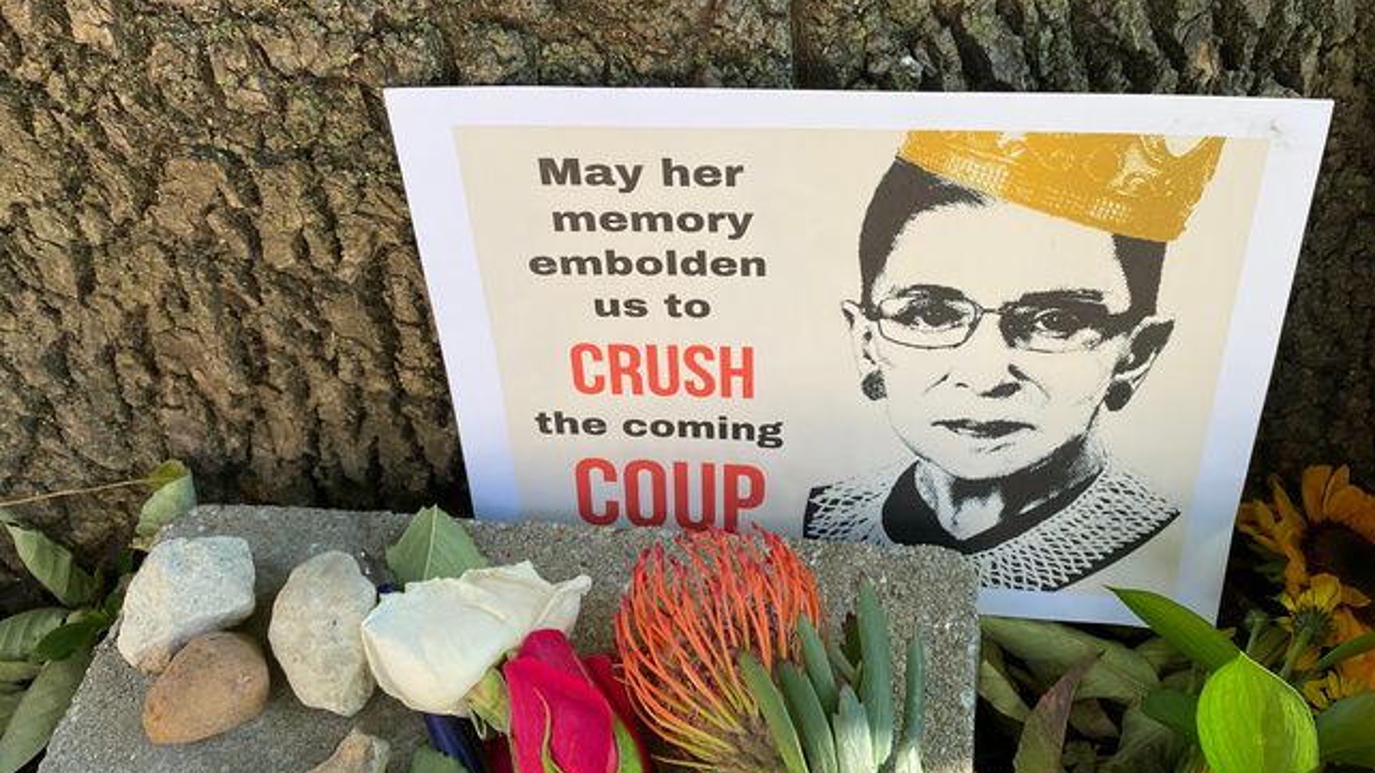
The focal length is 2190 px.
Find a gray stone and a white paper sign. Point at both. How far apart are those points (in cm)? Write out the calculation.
Gray stone: pixel (324, 632), depth ≈ 66.1 cm
White paper sign: pixel (870, 313), depth ≈ 68.5 cm
Difference in the image plane ≈ 19.0 cm
Depth difference = 68.5 - 66.1 = 2.4 cm
Distance = √(difference in the image plane² + depth difference²) = √(19.0² + 2.4²) = 19.2 cm
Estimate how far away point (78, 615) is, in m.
0.760
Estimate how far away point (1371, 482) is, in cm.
76.8
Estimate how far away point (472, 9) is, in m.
0.633
